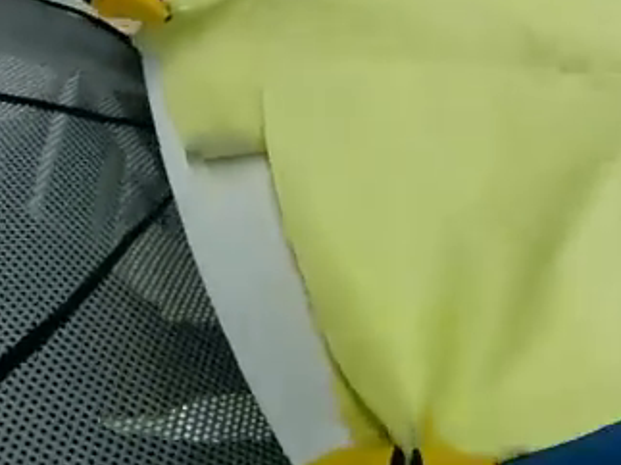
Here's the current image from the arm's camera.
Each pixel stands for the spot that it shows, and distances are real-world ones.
distance from the spot at (x=298, y=185) to the spot at (x=535, y=214) is roughly 3.4 inches
distance from the yellow fabric at pixel (x=548, y=145) to the spot at (x=289, y=231) is roughly 3.9 inches
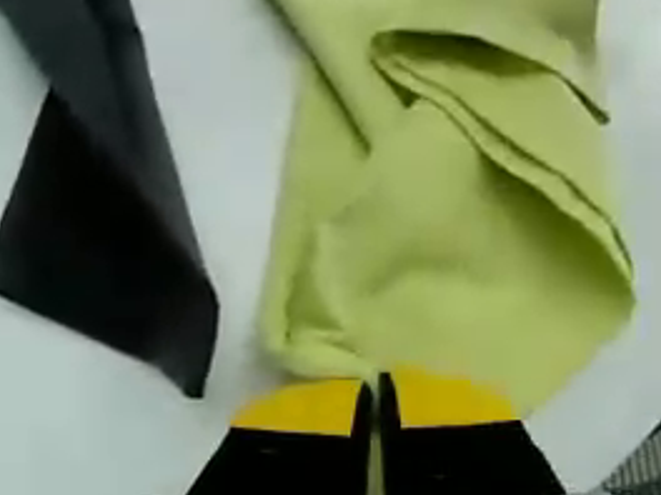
distance from the spot at (x=299, y=188) to the spot at (x=599, y=113) is roughly 5.1 inches
distance from the spot at (x=334, y=261) to the spot at (x=652, y=391) is roughly 5.1 inches
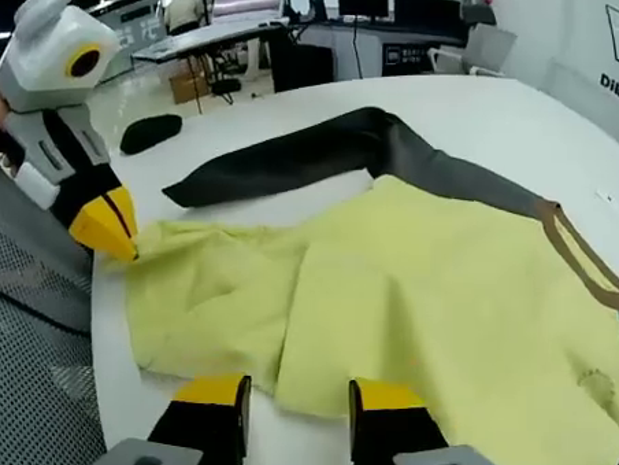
distance from the spot at (x=334, y=206) to the spot at (x=143, y=100) is roughly 155.4 inches
distance from the spot at (x=512, y=207) to the spot at (x=192, y=51) is roughly 19.5 inches
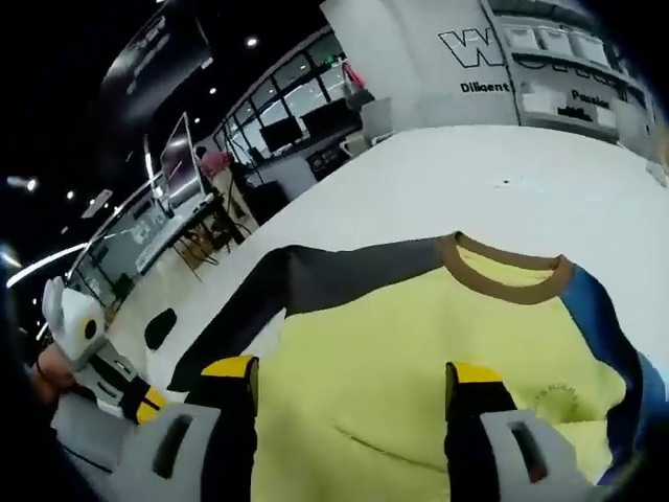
distance from the spot at (x=350, y=317) to the brown ribbed collar at pixel (x=508, y=282) is roughly 5.7 inches
distance from the spot at (x=532, y=242) to the spot at (x=304, y=105) is roughly 161.4 inches
